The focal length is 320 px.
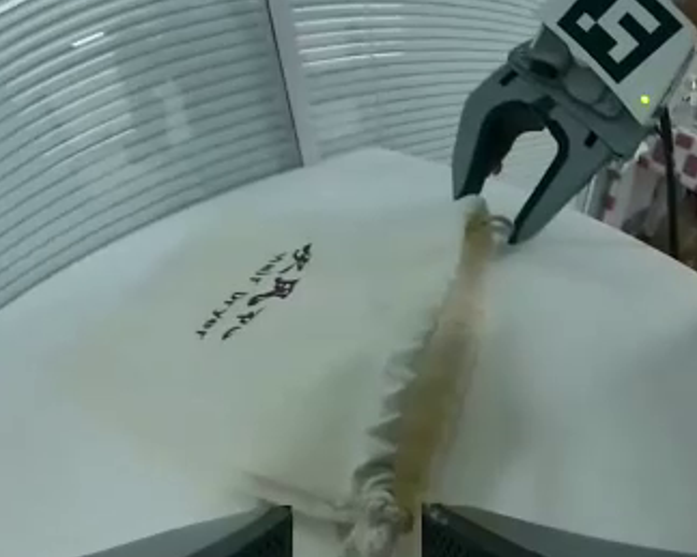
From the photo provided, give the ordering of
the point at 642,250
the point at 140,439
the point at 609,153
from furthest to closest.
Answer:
the point at 642,250
the point at 609,153
the point at 140,439

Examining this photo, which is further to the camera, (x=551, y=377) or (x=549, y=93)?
(x=549, y=93)

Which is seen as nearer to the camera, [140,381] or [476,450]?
[476,450]

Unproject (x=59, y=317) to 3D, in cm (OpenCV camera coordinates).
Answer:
(-31.1, 2.7, 28.4)

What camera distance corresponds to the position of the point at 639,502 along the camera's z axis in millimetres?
82

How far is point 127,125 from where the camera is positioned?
0.40 metres

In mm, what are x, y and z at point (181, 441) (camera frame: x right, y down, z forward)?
(-87, 81, 142)

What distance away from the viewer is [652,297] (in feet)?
0.59

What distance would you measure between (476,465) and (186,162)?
20.78 inches

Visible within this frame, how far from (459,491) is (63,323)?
0.38 meters

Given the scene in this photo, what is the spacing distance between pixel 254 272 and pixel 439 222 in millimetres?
172

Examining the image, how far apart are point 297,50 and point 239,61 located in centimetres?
8.7

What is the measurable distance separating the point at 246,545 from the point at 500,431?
0.11m

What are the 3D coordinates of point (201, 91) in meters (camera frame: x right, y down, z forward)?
(-0.211, -0.279, 0.438)

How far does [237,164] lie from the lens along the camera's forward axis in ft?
1.67

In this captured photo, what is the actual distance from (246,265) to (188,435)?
15.9 centimetres

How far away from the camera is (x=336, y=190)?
410 mm

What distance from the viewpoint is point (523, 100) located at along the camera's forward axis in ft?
0.66

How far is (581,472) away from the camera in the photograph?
0.328 ft

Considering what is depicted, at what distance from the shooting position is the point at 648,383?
0.414 ft

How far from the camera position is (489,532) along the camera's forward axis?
6.1 centimetres

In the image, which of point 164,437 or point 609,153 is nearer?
point 164,437

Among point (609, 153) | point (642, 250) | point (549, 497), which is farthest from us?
point (642, 250)
